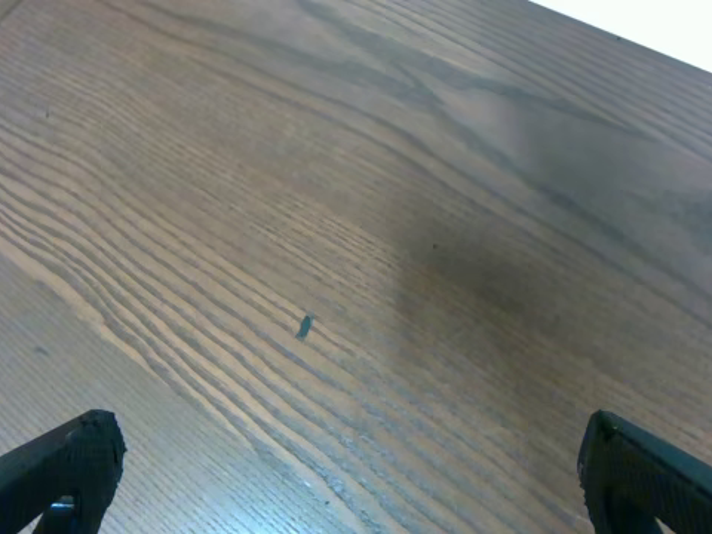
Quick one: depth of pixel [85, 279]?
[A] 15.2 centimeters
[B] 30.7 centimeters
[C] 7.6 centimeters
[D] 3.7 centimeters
[B]
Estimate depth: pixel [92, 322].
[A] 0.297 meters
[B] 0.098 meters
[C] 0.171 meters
[A]
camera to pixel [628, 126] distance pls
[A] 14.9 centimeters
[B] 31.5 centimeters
[B]
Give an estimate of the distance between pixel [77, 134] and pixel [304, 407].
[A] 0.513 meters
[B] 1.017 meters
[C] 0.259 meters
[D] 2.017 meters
[C]
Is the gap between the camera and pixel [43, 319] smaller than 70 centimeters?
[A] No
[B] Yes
[B]
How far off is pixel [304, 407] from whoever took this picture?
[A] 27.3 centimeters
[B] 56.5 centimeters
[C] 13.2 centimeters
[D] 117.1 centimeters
[A]
